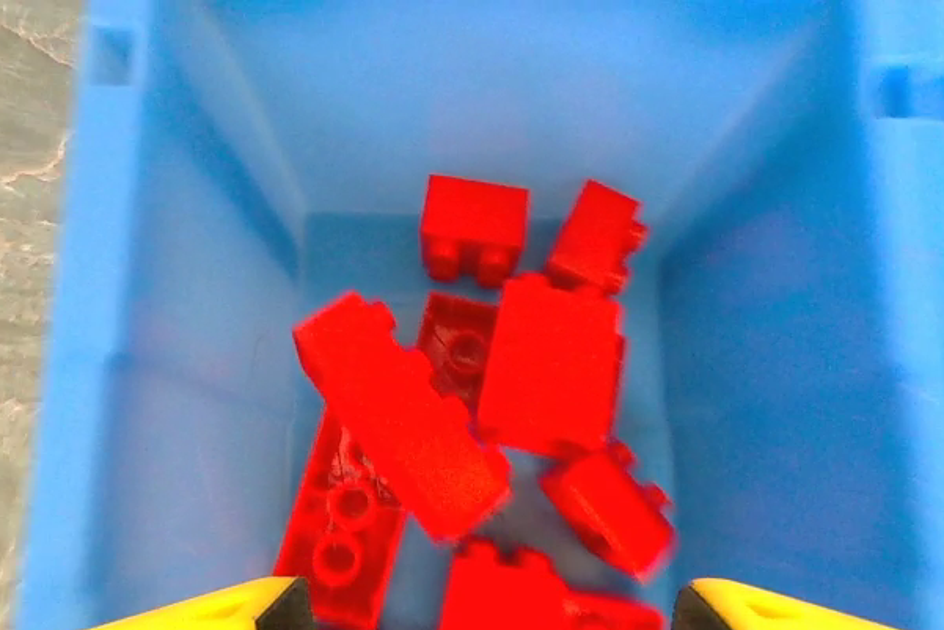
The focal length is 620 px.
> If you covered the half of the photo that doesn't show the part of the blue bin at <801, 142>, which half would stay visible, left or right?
right
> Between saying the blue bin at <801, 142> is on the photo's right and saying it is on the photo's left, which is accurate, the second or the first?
the first
